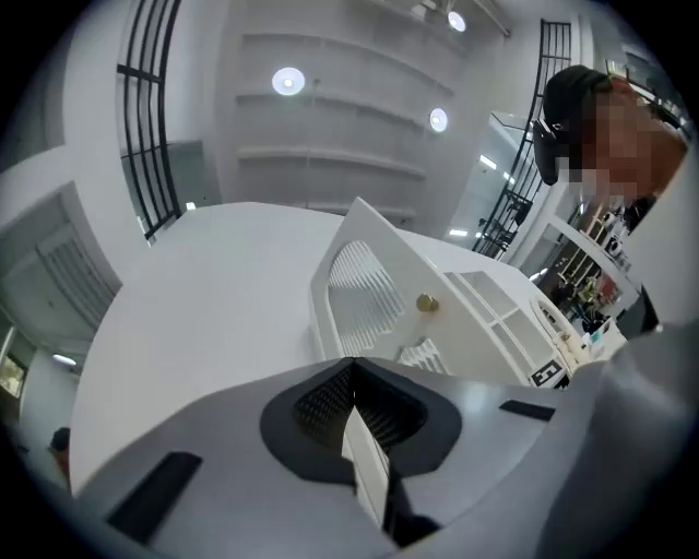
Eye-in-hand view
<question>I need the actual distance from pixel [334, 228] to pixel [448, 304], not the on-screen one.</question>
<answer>1.4 m.</answer>
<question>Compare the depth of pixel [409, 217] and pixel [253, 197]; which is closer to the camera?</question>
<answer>Pixel [253, 197].</answer>
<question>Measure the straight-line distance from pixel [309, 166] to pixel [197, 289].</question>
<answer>3.3 m.</answer>
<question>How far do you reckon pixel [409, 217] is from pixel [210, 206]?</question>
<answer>4.5 m.</answer>
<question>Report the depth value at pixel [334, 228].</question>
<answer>1.4 m.</answer>
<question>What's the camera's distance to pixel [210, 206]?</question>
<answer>1.5 m.</answer>
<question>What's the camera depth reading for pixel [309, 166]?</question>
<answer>3.0 m.</answer>
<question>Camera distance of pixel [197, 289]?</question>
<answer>0.7 m.</answer>
